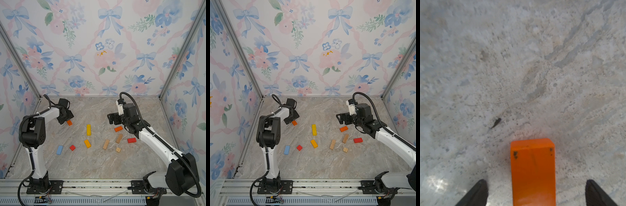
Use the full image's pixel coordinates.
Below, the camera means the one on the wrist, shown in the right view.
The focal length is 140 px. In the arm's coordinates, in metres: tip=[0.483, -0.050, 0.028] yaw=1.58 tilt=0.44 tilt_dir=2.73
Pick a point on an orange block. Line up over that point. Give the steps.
Orange block: at (533, 182)
Spot straight below the gripper: (537, 184)
Gap right in the picture ≈ -0.004 m
Gap up in the picture ≈ 0.006 m
Picture right, in the arm's axes = (cos(yaw), sin(yaw)) = (cos(1.58), sin(1.58)) = (-0.009, 1.000)
Picture up, in the arm's axes = (-sin(yaw), cos(yaw)) = (-1.000, -0.009)
Move = gap right × picture right + gap up × picture up = -0.004 × (-0.009, 1.000) + 0.006 × (-1.000, -0.009) = (-0.006, -0.004) m
New position = tip + move = (0.483, -0.050) + (-0.006, -0.004) = (0.477, -0.054) m
Distance to move = √((-0.006)² + (-0.004)²) = 0.007 m
Already lined up (within 0.02 m)? 0.007 < 0.02, so yes
